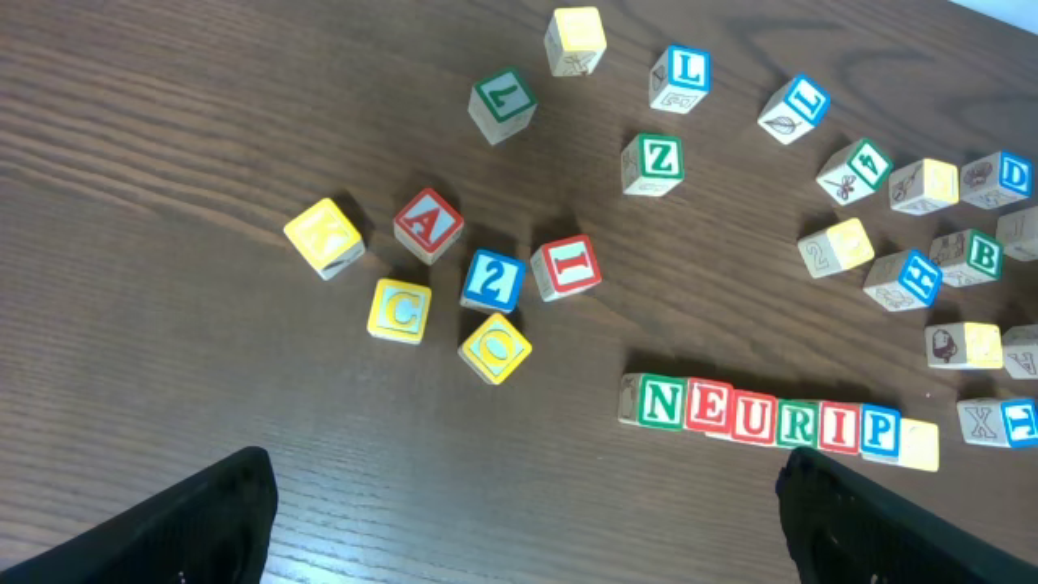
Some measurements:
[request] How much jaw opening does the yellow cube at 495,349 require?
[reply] ~1.2in
